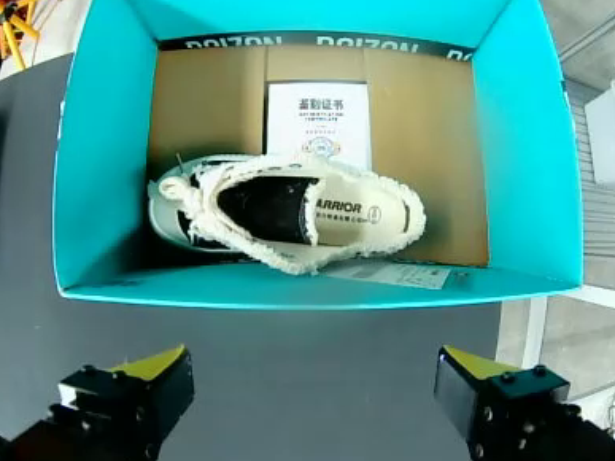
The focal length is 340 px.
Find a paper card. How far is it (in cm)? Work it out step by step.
Location: (318, 121)
Opposite edges: (266, 124), (369, 124)
Size in the image = 369 − 266 = 103 px
Actual size ≈ 11.2 cm
Depth = focal length × actual size / size in the image = 340 × 11.2 / 103 = 37.0 cm
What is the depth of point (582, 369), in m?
1.163
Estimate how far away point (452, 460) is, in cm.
35.6
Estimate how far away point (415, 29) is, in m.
0.300
